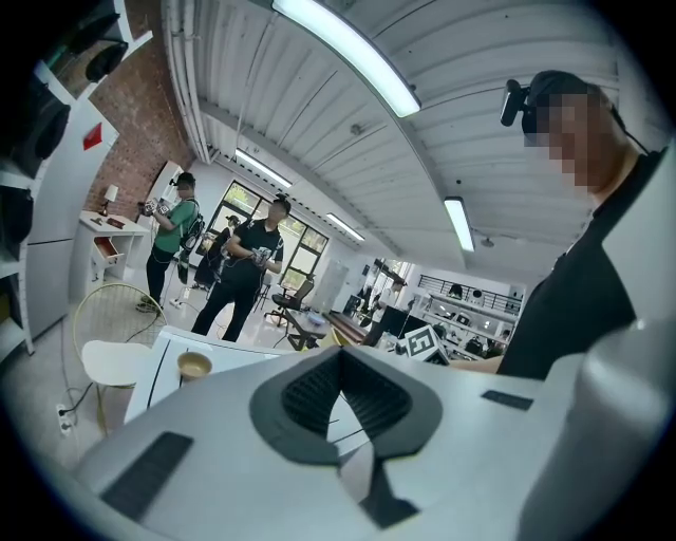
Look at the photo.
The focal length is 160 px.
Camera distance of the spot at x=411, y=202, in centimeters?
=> 226.3 cm
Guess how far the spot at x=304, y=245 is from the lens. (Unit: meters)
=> 4.624 m
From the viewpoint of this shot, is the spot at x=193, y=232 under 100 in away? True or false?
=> true
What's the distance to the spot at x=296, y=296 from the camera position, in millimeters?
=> 3174 mm
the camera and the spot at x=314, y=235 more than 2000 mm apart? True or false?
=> true
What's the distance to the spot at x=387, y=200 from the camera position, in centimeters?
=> 250.8 cm
